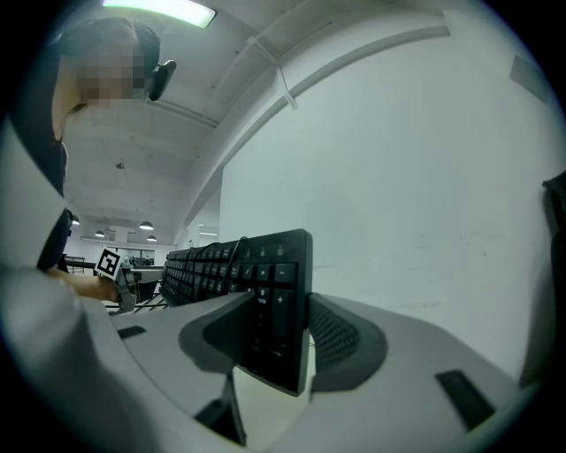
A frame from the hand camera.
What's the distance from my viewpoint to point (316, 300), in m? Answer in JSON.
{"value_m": 0.094}
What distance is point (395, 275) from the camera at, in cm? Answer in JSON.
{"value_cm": 31.9}
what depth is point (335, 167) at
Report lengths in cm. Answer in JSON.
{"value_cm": 49.9}
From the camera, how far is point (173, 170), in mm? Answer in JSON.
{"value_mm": 3069}
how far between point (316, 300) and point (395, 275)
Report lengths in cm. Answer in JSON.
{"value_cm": 39.3}
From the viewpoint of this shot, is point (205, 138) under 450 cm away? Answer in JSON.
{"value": true}
